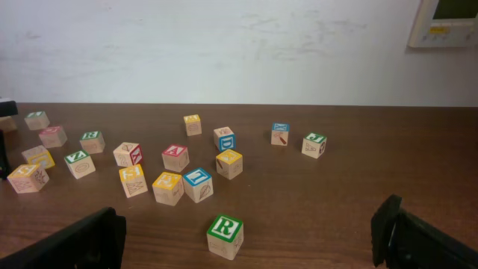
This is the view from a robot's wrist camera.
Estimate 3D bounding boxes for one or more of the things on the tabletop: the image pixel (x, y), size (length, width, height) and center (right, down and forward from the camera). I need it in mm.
wooden letter block: [225, 235], [33, 30, 32], [-13, 115, 265] mm
wooden letter block: [198, 184], [33, 29, 32], [-57, 73, 339] mm

